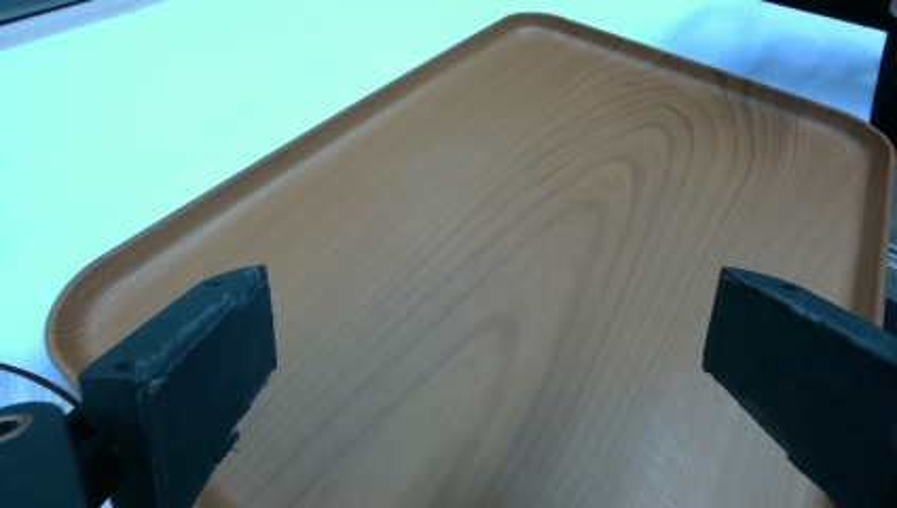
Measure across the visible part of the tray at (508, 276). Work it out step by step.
True span ~ 34.6 cm
Edges: (96, 261), (881, 261)
Span in the image = 881 - 96 = 785 px
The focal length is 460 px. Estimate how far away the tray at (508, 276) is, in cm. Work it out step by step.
Depth = focal length * true span / span in the image = 460 * 34.6 / 785 = 20.3 cm
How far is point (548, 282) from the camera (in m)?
0.202
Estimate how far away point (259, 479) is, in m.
0.145
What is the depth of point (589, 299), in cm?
19.7
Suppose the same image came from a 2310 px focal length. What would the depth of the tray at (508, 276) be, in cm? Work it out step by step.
Depth = focal length * true span / span in the image = 2310 * 34.6 / 785 = 101.8 cm
